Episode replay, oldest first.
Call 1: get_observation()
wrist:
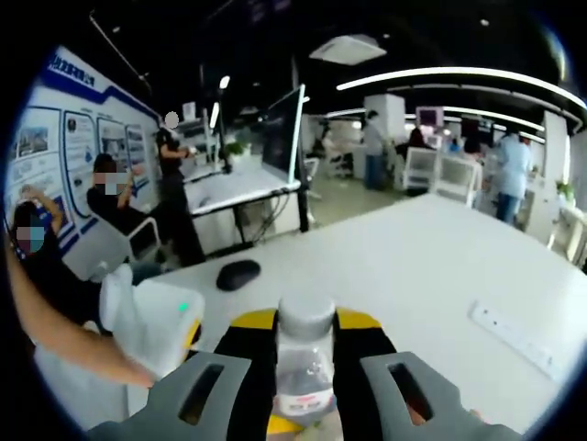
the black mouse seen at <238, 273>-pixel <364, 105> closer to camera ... The black mouse seen at <238, 273>.
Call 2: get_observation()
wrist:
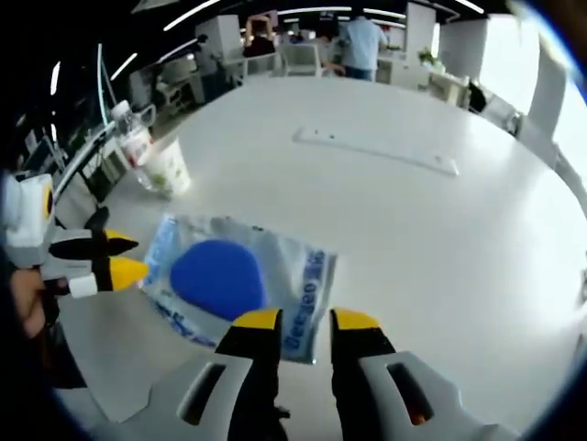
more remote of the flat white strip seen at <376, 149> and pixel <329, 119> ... Pixel <329, 119>.
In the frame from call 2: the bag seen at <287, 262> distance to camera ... 0.17 m.
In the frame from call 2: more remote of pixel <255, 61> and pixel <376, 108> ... Pixel <255, 61>.
